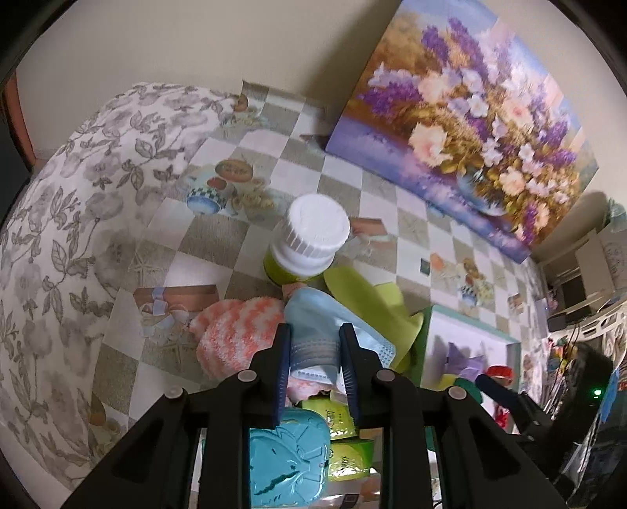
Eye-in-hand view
Between the point at column 432, row 224 and the point at column 250, row 174, which is further from where the shot was taken?
point at column 432, row 224

Is the separation between the point at column 448, row 403 and the camera under 4 inches?
Yes.

Measure how far the point at column 288, row 408 and the point at column 250, row 174 are from each other. Give it in inches. Digits only.
10.9

